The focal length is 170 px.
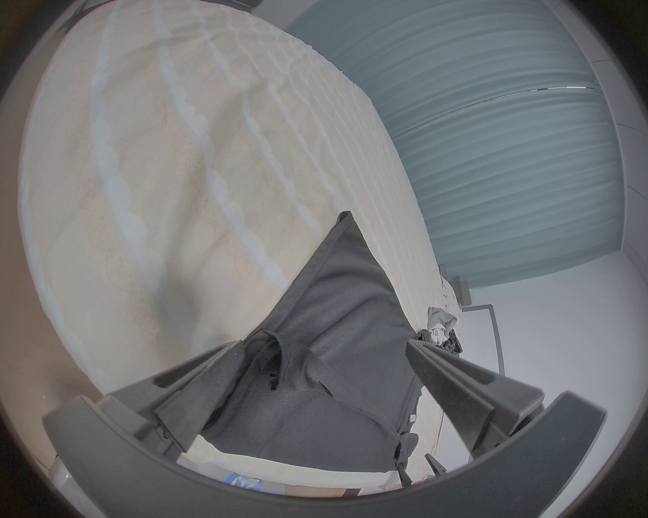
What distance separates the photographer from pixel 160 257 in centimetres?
8.3

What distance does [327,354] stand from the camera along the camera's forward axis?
0.554ft

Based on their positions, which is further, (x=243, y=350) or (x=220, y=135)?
(x=220, y=135)

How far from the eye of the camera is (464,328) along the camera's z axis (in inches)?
48.66

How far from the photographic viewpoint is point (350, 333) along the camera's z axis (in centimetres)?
20.5

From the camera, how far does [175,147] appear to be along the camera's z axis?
93 mm

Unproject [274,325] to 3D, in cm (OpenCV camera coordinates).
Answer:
(-3.9, 5.4, 13.5)

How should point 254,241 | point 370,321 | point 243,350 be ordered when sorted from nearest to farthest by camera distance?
1. point 243,350
2. point 254,241
3. point 370,321

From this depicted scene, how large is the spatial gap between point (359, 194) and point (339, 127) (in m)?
0.17

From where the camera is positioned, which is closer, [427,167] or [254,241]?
[254,241]

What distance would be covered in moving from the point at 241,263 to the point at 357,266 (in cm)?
16.4

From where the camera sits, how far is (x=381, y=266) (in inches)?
13.51

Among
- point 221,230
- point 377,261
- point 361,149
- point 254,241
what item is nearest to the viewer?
point 221,230

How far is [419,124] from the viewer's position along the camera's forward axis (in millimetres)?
1096

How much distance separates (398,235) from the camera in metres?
0.49

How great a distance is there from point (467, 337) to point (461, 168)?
4.714ft

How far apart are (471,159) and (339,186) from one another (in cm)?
157.4

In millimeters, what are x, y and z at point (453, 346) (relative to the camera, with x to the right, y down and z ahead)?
(556, 372, 591)

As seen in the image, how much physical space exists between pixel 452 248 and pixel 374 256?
1706 millimetres

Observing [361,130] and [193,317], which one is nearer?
[193,317]

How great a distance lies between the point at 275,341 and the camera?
0.13m

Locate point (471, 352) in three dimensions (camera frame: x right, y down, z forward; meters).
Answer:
(1.218, 0.758, 1.047)

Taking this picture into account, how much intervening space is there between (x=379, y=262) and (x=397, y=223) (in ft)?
0.78
